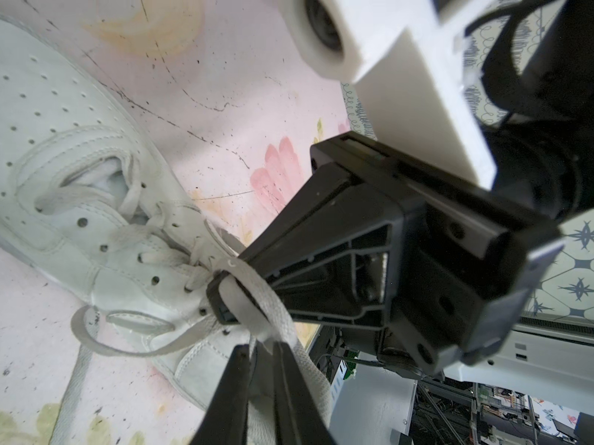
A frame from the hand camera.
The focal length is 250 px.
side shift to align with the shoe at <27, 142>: 10 centimetres to the left
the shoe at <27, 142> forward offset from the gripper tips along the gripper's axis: 4 centimetres
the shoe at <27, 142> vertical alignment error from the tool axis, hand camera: 7 centimetres up
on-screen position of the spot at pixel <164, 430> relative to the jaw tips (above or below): below
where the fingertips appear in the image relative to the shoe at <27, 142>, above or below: below
